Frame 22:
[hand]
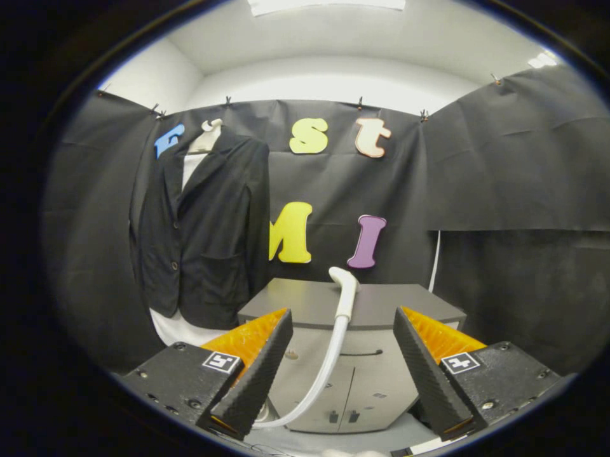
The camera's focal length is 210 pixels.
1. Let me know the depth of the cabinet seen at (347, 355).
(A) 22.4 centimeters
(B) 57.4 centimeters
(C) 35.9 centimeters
(C)
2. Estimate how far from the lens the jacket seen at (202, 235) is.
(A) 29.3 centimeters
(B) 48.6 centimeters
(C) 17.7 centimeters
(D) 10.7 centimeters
(B)
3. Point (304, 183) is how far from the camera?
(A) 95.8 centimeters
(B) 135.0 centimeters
(A)
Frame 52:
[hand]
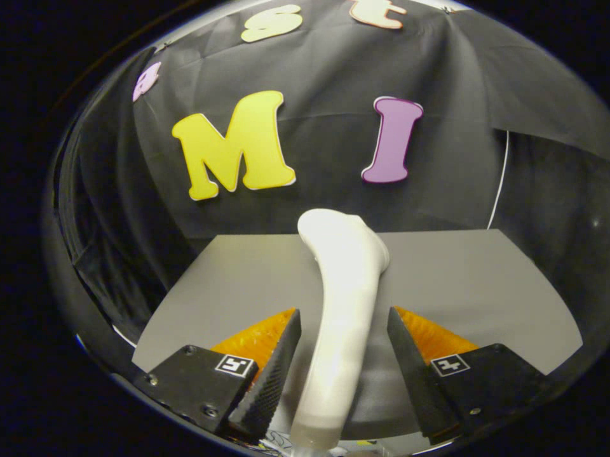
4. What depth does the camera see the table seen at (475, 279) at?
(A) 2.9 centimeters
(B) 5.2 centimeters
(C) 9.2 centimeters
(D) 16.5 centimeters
(D)
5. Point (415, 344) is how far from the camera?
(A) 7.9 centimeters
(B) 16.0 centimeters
(A)
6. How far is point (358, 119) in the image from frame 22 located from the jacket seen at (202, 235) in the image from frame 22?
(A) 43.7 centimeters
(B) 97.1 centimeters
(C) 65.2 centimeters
(B)
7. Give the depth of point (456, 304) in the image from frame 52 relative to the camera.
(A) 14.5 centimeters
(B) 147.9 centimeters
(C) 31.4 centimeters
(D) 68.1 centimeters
(A)
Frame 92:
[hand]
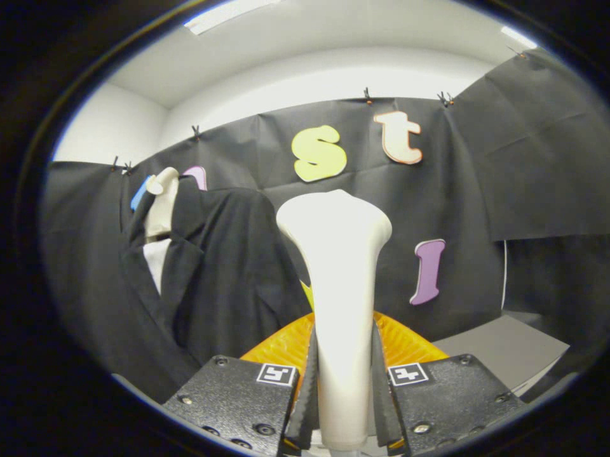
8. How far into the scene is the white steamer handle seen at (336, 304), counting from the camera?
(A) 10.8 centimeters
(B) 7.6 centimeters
(A)
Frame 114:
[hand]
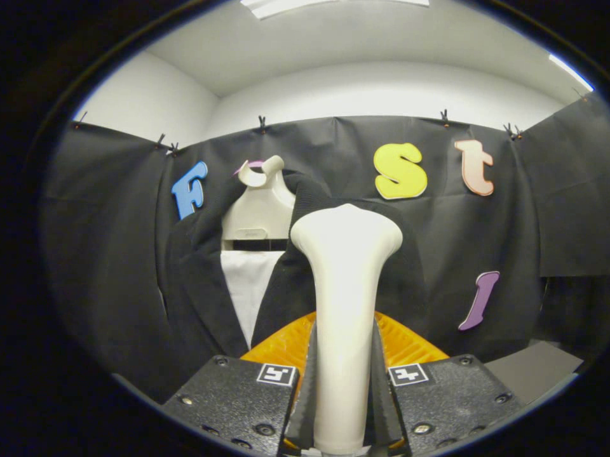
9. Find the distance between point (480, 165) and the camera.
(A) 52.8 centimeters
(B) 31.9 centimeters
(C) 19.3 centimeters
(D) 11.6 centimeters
(A)
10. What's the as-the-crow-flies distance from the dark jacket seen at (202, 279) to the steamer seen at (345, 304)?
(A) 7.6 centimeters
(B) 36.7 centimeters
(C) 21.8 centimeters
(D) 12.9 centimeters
(C)
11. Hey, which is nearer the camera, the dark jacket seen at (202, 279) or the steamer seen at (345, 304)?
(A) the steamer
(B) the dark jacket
(A)
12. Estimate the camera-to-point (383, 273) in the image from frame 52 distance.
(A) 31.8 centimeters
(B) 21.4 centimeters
(B)
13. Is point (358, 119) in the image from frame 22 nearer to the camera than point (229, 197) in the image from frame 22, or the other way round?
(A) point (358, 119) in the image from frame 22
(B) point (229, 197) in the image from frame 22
(B)
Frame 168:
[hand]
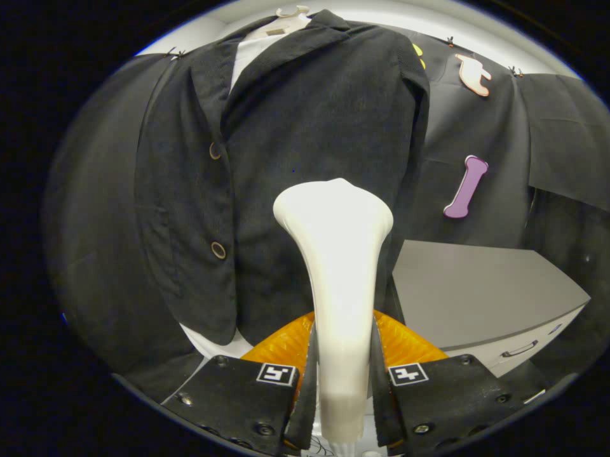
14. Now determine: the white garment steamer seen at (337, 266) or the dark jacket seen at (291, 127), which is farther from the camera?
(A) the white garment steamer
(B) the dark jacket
(B)
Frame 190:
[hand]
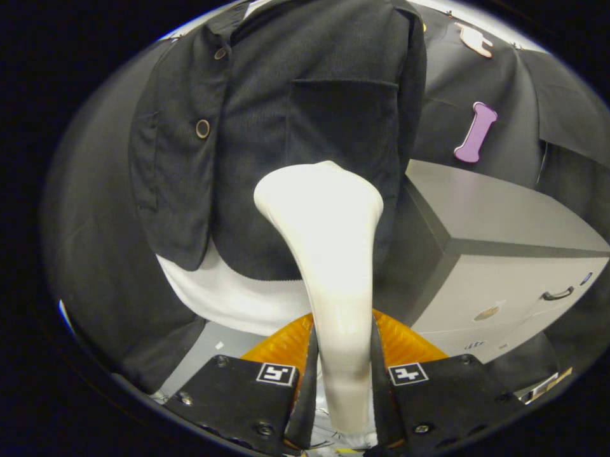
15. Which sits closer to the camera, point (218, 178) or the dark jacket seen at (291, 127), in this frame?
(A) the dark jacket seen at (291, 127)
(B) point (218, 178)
(A)
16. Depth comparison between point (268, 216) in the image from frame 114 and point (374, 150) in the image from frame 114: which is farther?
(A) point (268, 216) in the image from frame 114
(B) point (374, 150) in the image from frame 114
(B)
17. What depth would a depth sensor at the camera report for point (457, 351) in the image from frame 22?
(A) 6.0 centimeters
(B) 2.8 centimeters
(A)
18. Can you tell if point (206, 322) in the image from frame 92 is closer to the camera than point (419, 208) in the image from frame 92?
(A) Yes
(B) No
(A)
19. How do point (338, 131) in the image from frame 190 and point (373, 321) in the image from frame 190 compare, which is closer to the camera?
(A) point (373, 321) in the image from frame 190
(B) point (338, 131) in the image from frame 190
(A)
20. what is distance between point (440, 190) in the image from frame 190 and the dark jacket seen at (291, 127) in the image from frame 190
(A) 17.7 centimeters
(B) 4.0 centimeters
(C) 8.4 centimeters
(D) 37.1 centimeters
(A)
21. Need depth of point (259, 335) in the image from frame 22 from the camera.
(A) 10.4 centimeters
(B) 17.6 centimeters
(A)
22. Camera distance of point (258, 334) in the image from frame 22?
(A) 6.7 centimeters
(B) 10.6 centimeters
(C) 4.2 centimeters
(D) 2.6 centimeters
(B)
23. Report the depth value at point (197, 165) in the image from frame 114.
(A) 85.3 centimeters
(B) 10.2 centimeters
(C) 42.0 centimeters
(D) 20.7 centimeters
(A)
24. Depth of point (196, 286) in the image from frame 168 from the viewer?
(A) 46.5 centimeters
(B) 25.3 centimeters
(B)
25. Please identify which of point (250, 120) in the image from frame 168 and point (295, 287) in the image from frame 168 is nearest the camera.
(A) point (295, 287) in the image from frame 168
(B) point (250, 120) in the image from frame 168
(B)
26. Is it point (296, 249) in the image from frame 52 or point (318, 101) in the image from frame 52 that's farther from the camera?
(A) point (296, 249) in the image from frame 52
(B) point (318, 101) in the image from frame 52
(B)
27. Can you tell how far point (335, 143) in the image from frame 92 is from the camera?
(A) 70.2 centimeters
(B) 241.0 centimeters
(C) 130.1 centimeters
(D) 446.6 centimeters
(A)
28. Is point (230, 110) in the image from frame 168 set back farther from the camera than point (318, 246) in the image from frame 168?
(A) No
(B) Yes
(B)
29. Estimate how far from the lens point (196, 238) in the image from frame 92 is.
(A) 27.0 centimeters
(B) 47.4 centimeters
(A)
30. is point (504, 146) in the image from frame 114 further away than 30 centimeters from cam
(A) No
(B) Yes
(B)
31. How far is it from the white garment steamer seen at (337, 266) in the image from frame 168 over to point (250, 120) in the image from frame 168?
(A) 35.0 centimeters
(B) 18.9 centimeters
(B)
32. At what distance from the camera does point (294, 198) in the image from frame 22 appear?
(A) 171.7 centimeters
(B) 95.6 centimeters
(B)
